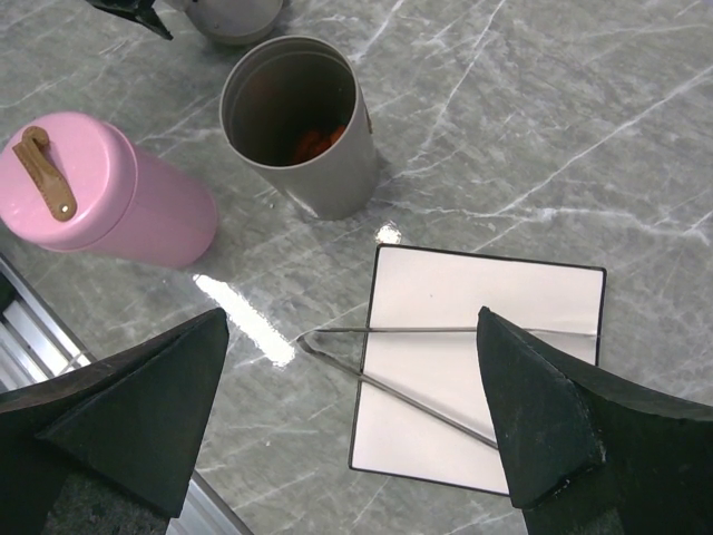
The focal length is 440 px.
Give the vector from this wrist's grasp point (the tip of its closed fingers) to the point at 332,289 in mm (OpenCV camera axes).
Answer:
(-28, 6, 303)

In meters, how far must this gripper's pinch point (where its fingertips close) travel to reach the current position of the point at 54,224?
0.283

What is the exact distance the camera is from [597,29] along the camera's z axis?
451 mm

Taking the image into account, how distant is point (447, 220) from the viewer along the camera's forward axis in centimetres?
44.6

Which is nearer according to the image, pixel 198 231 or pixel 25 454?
pixel 25 454

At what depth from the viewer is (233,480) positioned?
44.1 cm

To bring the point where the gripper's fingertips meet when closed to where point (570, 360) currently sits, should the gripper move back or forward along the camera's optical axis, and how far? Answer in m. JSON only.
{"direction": "back", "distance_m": 0.051}

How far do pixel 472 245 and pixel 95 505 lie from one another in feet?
1.307

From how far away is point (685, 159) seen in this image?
42.4cm

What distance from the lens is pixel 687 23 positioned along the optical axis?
440 mm

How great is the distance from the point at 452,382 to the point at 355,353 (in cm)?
9.9

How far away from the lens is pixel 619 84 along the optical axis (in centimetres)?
44.1

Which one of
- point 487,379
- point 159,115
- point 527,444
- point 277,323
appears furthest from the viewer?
point 159,115

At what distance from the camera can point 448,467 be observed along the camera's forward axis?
1.315 feet

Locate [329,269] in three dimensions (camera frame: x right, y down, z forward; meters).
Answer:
(-0.037, 0.004, 0.455)

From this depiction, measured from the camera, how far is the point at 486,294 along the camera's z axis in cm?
41.7

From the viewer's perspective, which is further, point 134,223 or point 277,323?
point 277,323

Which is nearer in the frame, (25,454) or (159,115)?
(25,454)

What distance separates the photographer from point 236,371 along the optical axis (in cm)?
45.4

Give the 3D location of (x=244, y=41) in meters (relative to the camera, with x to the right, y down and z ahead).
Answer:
(-0.136, -0.253, 0.492)

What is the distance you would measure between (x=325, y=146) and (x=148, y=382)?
377mm

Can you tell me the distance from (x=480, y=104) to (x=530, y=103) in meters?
0.051

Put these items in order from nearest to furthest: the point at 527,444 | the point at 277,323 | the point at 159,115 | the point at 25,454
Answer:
the point at 25,454, the point at 527,444, the point at 277,323, the point at 159,115

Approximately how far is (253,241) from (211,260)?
51 millimetres

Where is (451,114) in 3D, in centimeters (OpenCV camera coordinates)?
(9.1, -15.9, 45.9)

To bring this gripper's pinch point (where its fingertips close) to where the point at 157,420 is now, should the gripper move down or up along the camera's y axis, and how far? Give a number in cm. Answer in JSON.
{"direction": "down", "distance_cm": 1.8}

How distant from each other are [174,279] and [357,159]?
0.840 ft
